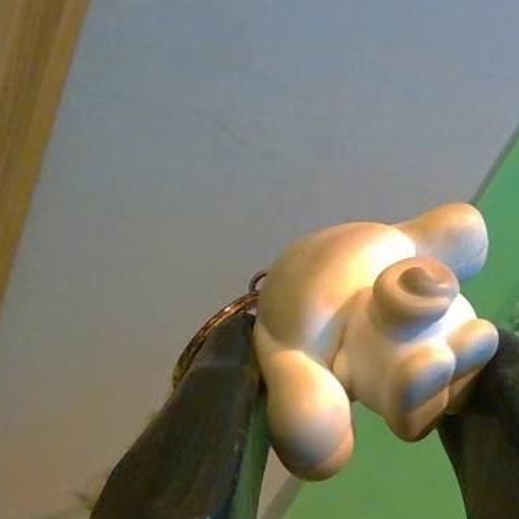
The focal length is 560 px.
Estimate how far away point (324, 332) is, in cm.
8.2
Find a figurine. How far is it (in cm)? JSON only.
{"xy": [368, 324], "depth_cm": 8.1}
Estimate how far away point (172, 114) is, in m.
0.362
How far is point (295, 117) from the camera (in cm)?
37.5
